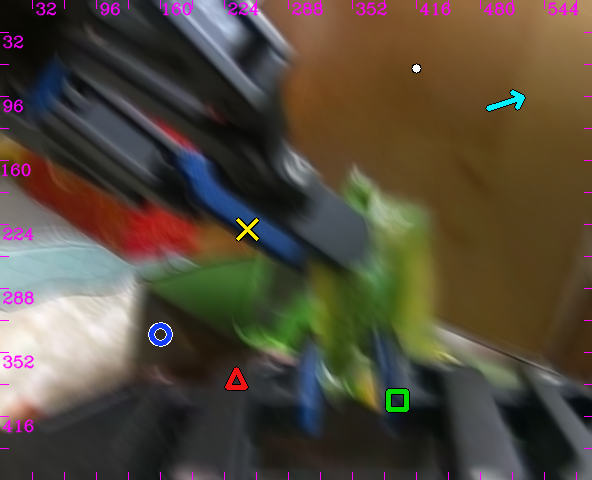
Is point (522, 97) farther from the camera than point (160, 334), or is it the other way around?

point (522, 97)

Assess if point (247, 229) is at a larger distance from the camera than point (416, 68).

no

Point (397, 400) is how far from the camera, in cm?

about 8.7 cm

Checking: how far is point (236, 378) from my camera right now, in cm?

about 8.7 cm

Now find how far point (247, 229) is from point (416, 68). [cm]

about 31.3 cm

